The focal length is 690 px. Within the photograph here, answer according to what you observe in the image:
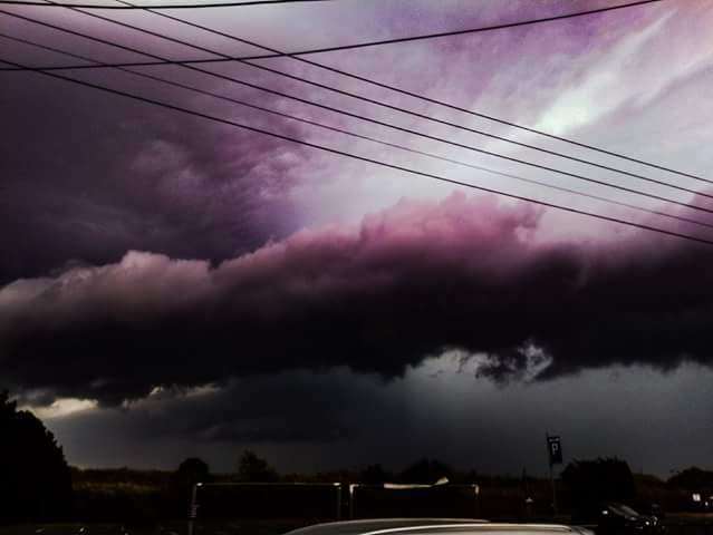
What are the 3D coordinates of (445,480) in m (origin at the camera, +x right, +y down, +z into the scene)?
(2.31, 5.52, 17.84)

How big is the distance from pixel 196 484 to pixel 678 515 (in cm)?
4529

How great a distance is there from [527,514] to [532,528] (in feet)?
81.0

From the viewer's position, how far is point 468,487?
17406mm

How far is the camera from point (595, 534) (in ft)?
14.0

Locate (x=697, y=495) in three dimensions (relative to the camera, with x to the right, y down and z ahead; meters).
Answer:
(25.71, 17.18, 52.00)

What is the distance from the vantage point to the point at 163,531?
31.7 m

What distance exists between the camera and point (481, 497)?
32.7m

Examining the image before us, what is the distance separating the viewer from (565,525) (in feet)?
13.7

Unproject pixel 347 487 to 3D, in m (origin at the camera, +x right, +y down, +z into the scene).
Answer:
(-0.21, 5.19, 16.25)

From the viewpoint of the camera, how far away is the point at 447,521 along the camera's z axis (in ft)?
14.0

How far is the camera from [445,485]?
16.9m

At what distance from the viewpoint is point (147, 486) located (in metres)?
49.1

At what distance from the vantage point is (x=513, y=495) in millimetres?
36188

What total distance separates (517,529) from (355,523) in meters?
0.98

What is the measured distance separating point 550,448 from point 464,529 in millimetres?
29980

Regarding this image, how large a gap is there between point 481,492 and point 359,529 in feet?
103

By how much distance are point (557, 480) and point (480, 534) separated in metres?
51.1
